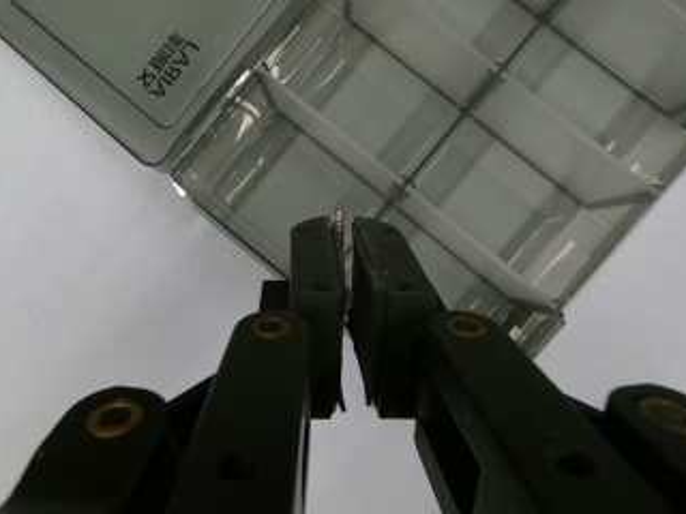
In this image, the depth of pixel <232, 446> is roughly 51 millimeters.
In this image, the depth of pixel <3, 478> is roughly 196 millimeters.
In this image, the depth of pixel <1, 97> is roughly 196 millimeters.
In this image, the depth of pixel <639, 125> is roughly 195 millimeters.
In this image, the depth of pixel <22, 463> is roughly 196 millimeters.
In this image, the depth of pixel <35, 93> is roughly 196 millimeters.
The estimated depth of pixel <361, 407> from the camera is 195 millimeters.
